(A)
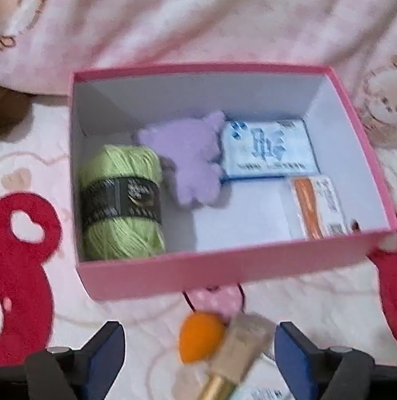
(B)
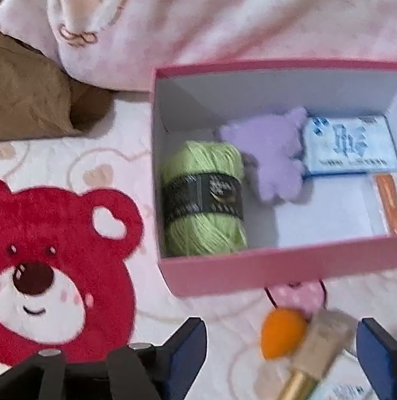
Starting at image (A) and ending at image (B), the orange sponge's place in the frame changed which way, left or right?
right
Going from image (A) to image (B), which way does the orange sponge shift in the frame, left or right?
right
